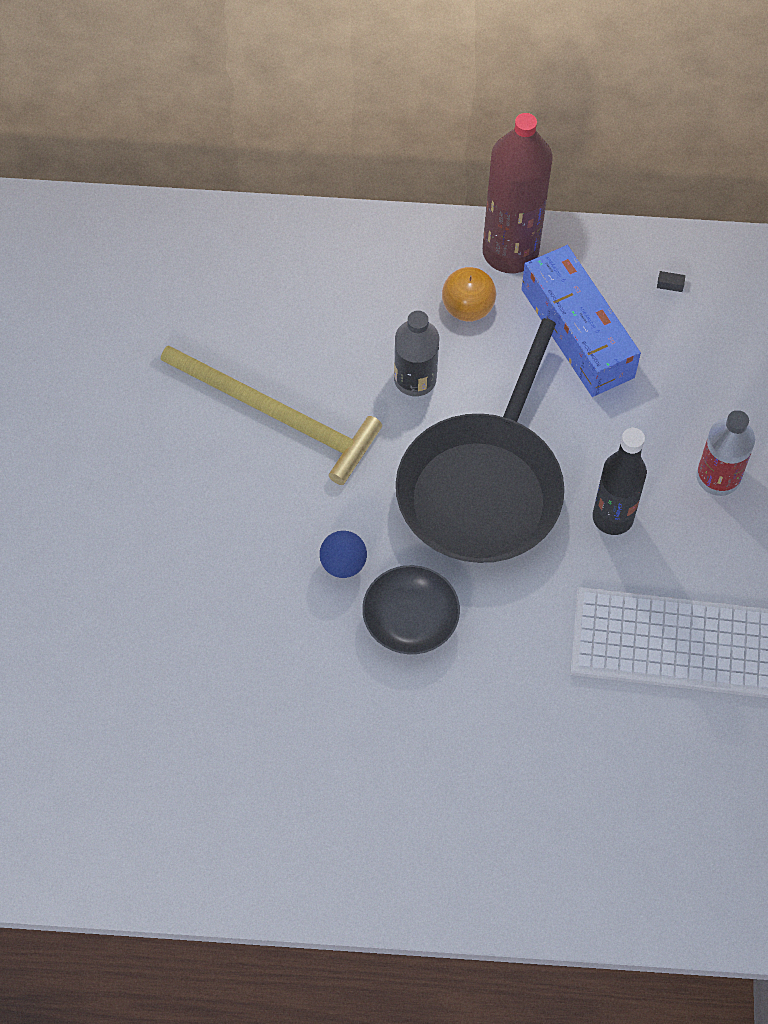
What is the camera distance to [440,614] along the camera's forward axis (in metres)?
2.69

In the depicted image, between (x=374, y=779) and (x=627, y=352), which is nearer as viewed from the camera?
(x=374, y=779)

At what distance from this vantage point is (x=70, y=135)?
3.15 metres

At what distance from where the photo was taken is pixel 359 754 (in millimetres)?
2602

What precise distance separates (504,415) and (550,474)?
4.37 inches

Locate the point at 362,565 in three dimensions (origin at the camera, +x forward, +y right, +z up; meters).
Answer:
(2.689, -0.030, -0.074)

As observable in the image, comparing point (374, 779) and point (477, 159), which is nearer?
point (374, 779)

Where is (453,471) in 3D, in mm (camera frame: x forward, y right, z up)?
(2796, 101, 59)

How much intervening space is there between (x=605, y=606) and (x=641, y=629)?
0.06 m

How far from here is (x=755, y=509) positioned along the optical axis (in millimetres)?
2778

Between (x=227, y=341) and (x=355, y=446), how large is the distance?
0.28 metres

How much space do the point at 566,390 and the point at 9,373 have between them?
82.7cm

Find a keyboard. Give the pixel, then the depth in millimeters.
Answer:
(670,642), 2663 millimeters

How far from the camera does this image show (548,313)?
9.447 feet

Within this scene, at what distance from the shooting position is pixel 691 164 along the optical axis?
310.7 cm

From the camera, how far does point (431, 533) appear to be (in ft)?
9.02

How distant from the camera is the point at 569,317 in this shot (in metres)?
2.84

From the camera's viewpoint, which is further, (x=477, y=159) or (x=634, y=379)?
(x=477, y=159)
